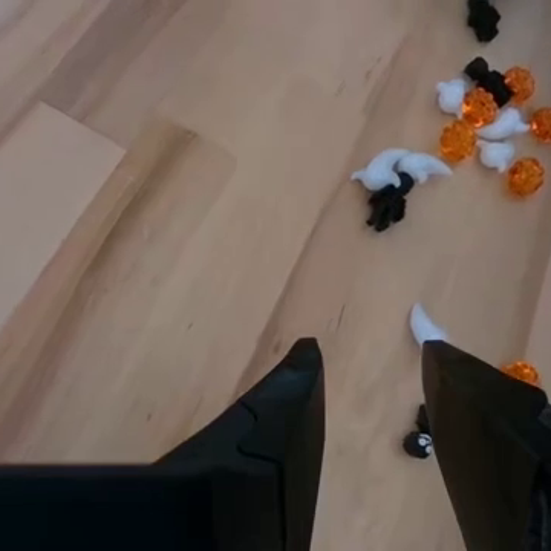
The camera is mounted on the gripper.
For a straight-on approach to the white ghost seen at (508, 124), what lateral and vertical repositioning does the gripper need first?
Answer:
About 3.8 inches right and 1.6 inches up.
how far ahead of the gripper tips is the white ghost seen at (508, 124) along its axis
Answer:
The white ghost seen at (508, 124): 8.9 inches.
